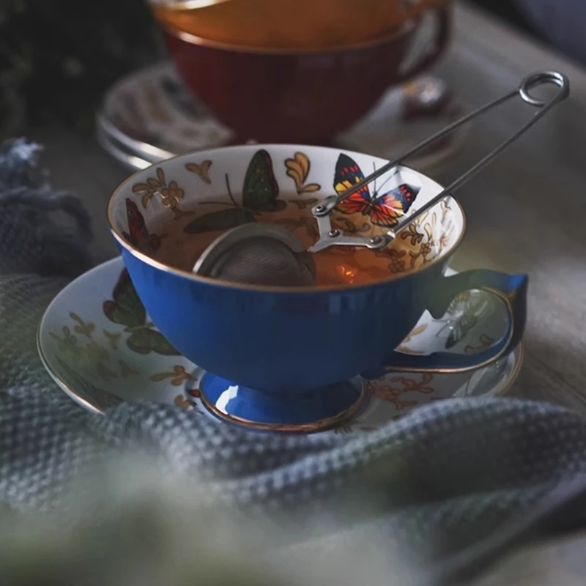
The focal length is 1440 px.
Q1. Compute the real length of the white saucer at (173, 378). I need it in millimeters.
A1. Looks like 145 millimeters.

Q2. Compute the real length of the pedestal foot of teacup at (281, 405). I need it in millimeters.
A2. Looks like 46 millimeters.

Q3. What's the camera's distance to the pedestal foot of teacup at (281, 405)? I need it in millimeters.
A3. Somewhere near 418 millimeters.

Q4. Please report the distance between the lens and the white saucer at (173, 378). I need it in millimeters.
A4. About 435 millimeters.

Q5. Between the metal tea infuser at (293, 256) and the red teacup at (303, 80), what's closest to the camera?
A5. The metal tea infuser is closer to the camera.

